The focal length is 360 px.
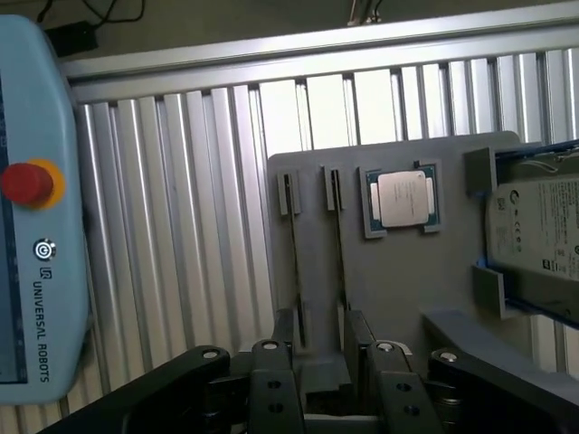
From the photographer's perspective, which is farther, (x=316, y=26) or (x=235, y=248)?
(x=316, y=26)

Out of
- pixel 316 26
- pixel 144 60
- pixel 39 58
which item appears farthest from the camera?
pixel 316 26

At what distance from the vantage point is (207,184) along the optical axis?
30.6 centimetres

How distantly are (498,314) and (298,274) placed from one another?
0.153 metres

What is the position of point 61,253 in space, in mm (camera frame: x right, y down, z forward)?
(-172, 24, 267)

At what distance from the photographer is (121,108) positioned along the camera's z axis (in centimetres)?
30.3

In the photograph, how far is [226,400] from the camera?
99 millimetres

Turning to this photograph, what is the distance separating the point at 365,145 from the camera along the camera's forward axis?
0.964 feet

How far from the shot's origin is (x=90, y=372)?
31.3 cm

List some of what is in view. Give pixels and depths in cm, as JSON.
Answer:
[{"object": "grey holder", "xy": [398, 290], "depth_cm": 29.7}, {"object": "hard drive", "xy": [543, 236], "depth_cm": 22.2}, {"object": "ram", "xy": [340, 257], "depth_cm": 29.5}, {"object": "processor chip", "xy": [400, 199], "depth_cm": 27.9}]

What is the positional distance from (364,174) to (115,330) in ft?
0.828

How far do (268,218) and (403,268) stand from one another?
0.397 ft

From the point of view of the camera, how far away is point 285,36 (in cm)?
29.7

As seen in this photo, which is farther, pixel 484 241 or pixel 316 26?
pixel 316 26

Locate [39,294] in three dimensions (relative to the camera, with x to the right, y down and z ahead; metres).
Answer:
(-0.191, 0.056, 0.270)

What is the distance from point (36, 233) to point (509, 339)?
0.389 metres

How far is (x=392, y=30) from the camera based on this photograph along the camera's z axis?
11.62 inches

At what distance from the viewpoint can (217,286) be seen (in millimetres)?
308
